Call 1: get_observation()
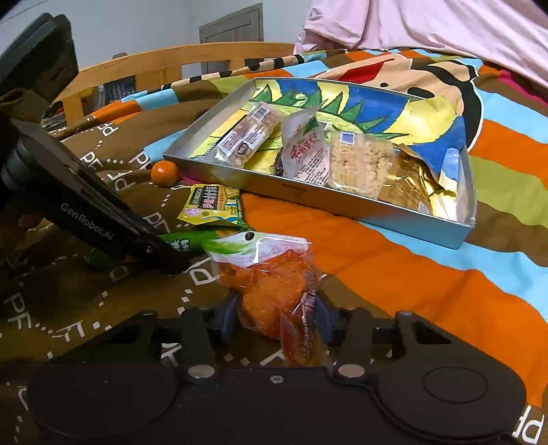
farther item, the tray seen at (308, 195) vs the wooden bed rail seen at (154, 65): The wooden bed rail.
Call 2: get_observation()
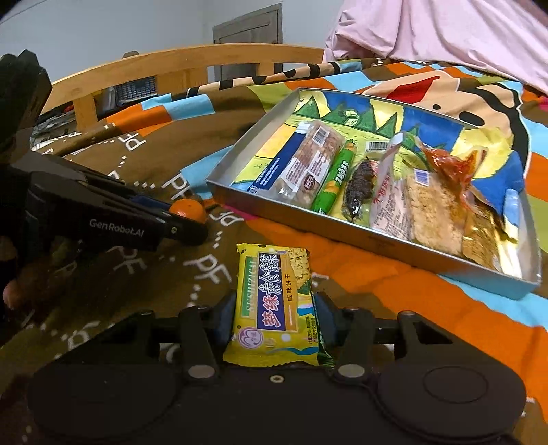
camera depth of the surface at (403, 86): 0.345 metres.
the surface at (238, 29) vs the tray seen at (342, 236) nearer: The tray seen at (342, 236).
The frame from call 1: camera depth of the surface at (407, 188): 0.217 metres.
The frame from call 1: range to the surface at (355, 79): 0.386 metres.
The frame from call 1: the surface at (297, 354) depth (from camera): 0.112 metres.
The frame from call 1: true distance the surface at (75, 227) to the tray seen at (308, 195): 0.187 metres.
